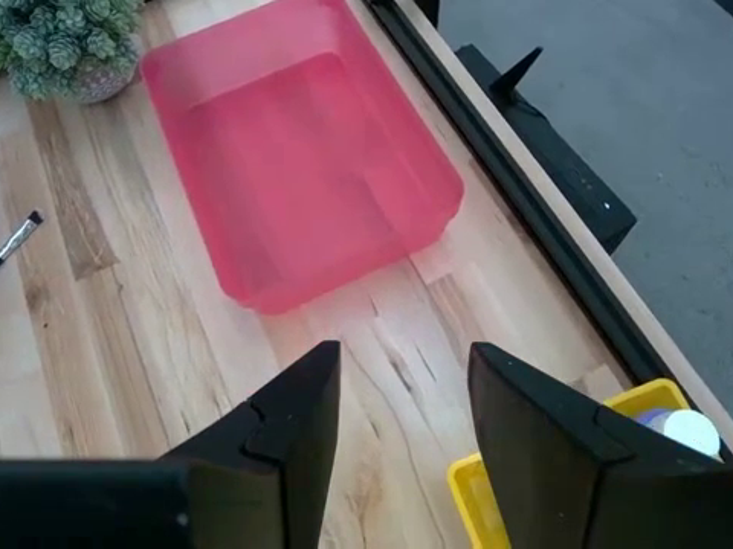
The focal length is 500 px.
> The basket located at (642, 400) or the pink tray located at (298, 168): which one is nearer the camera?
The basket.
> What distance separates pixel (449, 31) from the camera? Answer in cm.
162.1cm.
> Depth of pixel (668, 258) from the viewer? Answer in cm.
128.8cm.
